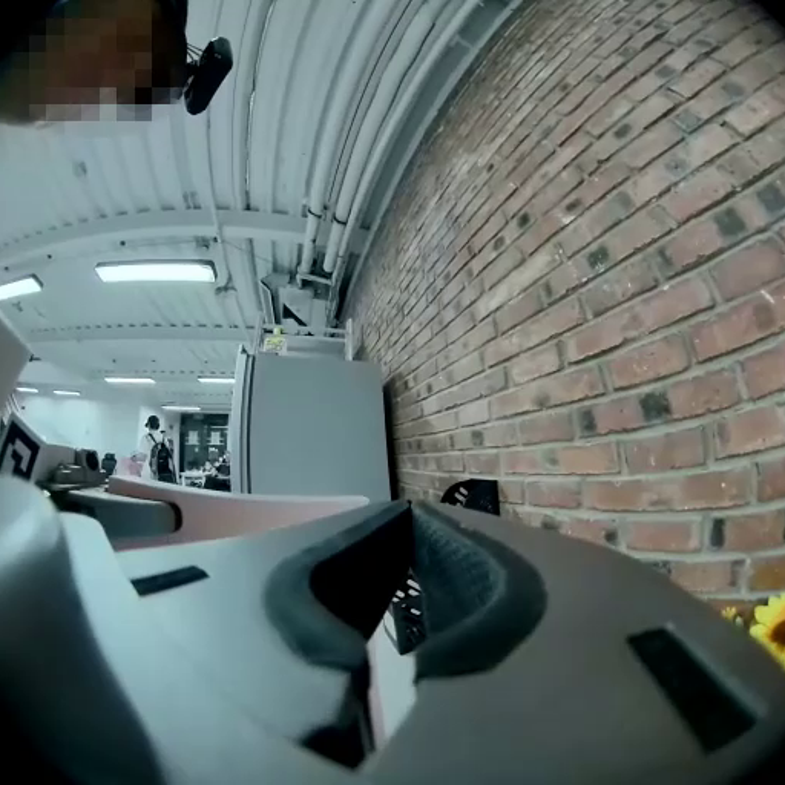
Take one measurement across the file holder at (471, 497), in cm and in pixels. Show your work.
Real span ~ 11.5 cm
Edge pixels: (447, 488), (499, 498)
Span in the image = sqrt((499 - 447)**2 + (498 - 488)**2) = 53 px
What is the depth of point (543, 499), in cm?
36.1
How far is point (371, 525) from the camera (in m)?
0.083
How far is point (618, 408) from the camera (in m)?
0.261
